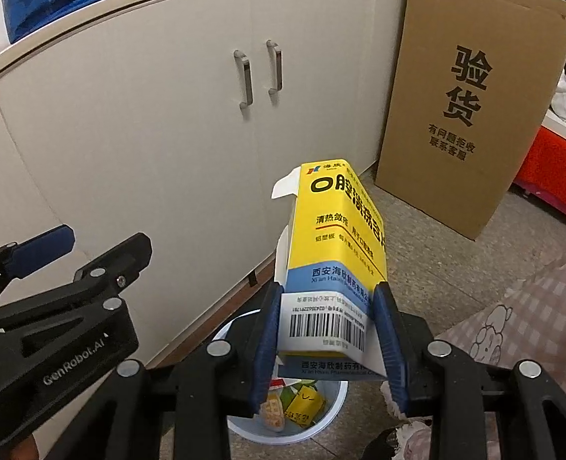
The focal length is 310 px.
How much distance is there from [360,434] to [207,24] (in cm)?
84.0

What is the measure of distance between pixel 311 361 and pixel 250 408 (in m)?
0.040

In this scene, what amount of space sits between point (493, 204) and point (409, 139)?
0.338m

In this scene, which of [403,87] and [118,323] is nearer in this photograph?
[118,323]

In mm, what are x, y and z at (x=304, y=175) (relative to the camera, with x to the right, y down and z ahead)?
(10, -25, 142)

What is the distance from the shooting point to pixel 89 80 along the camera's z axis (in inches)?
10.94

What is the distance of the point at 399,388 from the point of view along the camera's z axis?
0.216 feet

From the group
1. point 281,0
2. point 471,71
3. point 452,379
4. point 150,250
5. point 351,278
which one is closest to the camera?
point 452,379

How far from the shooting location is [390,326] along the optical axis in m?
0.086

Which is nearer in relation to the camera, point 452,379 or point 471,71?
point 452,379

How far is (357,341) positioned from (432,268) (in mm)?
874

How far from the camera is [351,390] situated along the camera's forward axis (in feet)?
2.161

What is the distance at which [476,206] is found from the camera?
0.822 metres

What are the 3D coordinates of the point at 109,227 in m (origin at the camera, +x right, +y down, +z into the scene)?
(-0.264, -0.001, 0.413)

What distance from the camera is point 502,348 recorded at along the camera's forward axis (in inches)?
8.99

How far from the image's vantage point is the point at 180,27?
0.321 metres

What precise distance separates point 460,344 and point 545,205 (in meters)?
1.137

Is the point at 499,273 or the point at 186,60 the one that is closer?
the point at 186,60

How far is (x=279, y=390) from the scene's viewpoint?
0.646 meters

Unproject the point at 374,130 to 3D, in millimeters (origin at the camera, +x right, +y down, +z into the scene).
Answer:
(285, -316, 912)

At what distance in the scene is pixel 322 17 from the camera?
1.583 ft

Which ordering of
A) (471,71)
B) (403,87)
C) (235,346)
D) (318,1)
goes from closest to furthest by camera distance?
(235,346) → (318,1) → (471,71) → (403,87)

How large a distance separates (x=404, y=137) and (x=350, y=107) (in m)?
0.247
